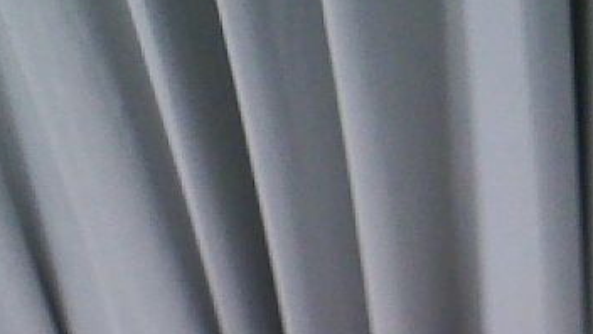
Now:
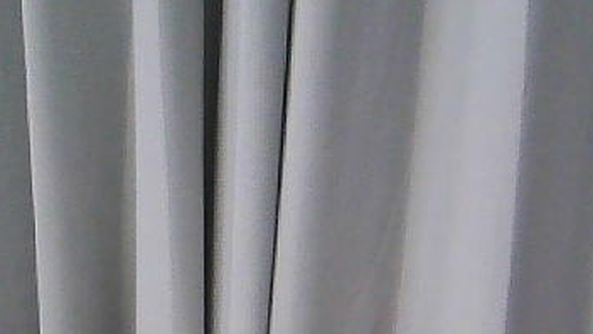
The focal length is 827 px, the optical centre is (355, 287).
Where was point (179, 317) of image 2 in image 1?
[548, 299]
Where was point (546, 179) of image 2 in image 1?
out of view
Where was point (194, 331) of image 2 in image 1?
[568, 313]
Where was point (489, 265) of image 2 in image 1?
out of view
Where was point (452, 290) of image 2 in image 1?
out of view
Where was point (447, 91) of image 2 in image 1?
out of view
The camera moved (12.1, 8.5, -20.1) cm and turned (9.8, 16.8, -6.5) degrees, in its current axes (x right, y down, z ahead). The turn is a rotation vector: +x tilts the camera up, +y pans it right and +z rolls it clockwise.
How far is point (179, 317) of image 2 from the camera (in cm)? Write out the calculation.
Match in image 1: (548, 299)
Lens distortion: small
Corrected for the turn = (548, 299) rotated by (-9.8, -16.8, 6.5) degrees = (293, 449)
Parallax in y = 449 - 317 = 132 px
Pixels from centre = 449 - 287 = 162 px
Depth = (focal length × move down - pixels from centre × move ahead) / parallax = (827 × 8.5 - 162 × (-20.1)) / 132 = (7029.5 - (-3256.2)) / 132 = 10285.7 / 132 = 77.9 cm
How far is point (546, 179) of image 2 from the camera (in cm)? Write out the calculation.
Match in image 1: out of view, so can't triangulate
Depth ≈ 72.1 cm
